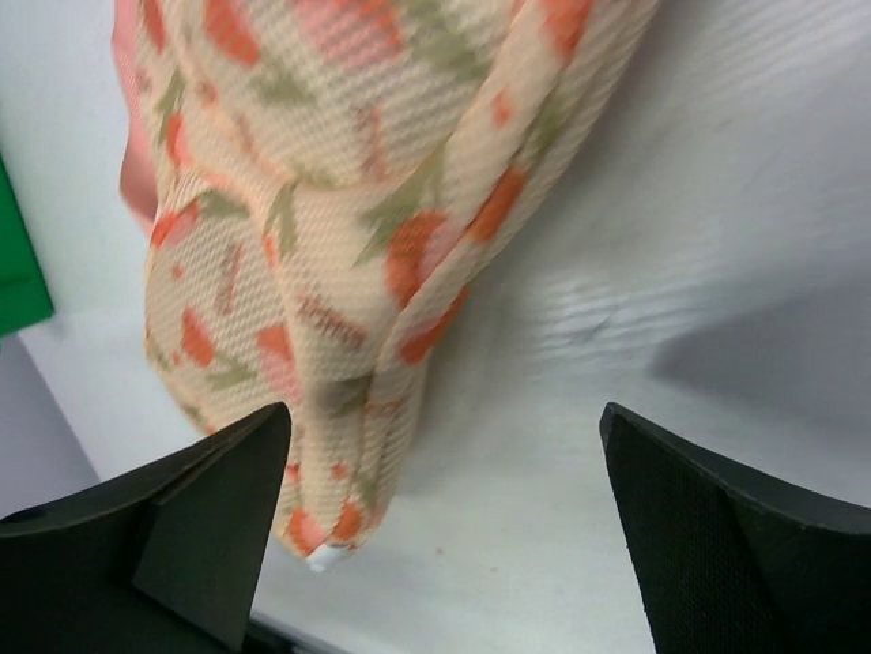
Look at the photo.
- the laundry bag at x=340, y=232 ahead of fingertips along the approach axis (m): 0.029
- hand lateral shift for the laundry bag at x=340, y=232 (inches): 1.0 left
